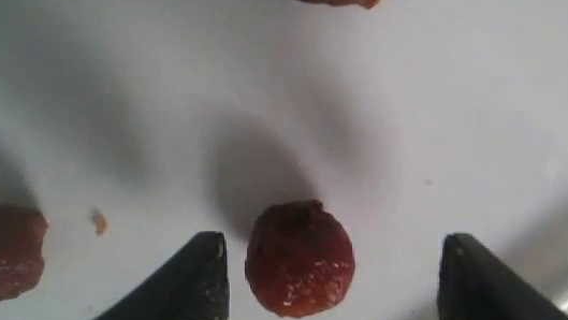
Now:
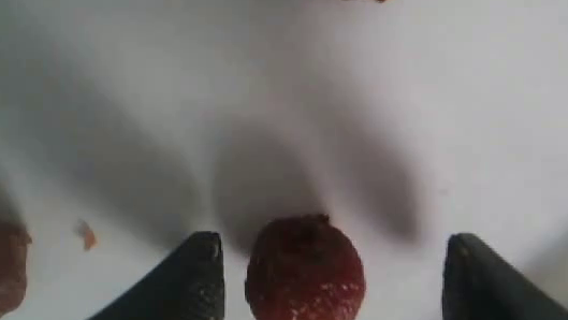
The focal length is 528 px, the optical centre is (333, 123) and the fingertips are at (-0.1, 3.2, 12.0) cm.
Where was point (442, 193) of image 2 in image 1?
[425, 183]
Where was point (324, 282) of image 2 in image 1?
[318, 260]
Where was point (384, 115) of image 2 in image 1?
[371, 111]
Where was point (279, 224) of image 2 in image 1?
[276, 210]
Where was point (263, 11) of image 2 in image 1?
[261, 16]
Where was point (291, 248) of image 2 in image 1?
[287, 231]
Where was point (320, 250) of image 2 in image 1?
[314, 233]
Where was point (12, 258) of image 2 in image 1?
[29, 240]
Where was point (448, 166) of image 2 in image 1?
[429, 158]
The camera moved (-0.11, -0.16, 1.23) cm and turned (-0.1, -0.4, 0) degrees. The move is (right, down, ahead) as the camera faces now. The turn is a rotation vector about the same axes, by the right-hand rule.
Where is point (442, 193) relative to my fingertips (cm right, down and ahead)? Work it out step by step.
Same point in image 1: (425, 183)
Lens distortion: small
With the camera's turn undone = (425, 183) rotated by (0.1, 0.4, 0) degrees = (429, 182)
Parallax in x = 429 - 442 = -13 px
Pixels from centre = 429 - 333 = 96 px
Depth = (focal length × move right - pixels from centre × move ahead) / parallax = (528 × (-0.11) - 96 × 1.23) / (-13) = (-58.08 - 118.08) / (-13) = -176.16 / (-13) = 13.6 cm
Right of the camera = (x - centre x) × depth / focal length = (442 - 333) × 13.6 / 528 = 2.8 cm
Down from the camera = (y - centre y) × depth / focal length = (193 - 123) × 13.6 / 528 = 1.8 cm
Offset = (right, down, depth) - fingertips = (2.8, 1.8, 13.6) - (-0.1, 3.2, 12.0) = (2.9, -1.4, 1.6) cm
Between the fingers? no
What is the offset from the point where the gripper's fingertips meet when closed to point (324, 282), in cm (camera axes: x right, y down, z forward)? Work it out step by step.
Same point in image 1: (318, 260)
Lens distortion: small
With the camera's turn undone = (318, 260) rotated by (0.1, 0.4, 0) degrees = (322, 259)
Parallax in y = 259 - 282 = -23 px
Pixels from centre = 259 - 123 = 136 px
Depth = (focal length × move down - pixels from centre × move ahead) / parallax = (528 × (-0.16) - 136 × 1.23) / (-23) = (-84.48 - 167.28) / (-23) = -251.76 / (-23) = 10.9 cm
Right of the camera = (x - centre x) × depth / focal length = (324 - 333) × 10.9 / 528 = -0.2 cm
Down from the camera = (y - centre y) × depth / focal length = (282 - 123) × 10.9 / 528 = 3.3 cm
Offset = (right, down, depth) - fingertips = (-0.2, 3.3, 10.9) - (-0.1, 3.2, 12.0) = (-0.1, 0.1, -1.1) cm
Between the fingers? yes
